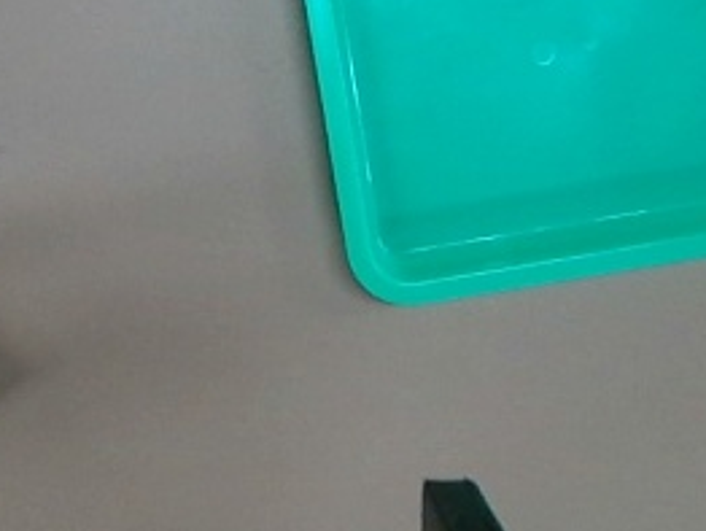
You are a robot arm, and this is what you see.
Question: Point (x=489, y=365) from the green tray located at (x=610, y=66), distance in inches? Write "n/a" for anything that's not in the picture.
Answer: I get 7.7 inches.

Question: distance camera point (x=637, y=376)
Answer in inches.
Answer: The depth is 27.2 inches.

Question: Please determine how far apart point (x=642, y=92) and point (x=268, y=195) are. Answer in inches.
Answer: Somewhere around 9.1 inches.

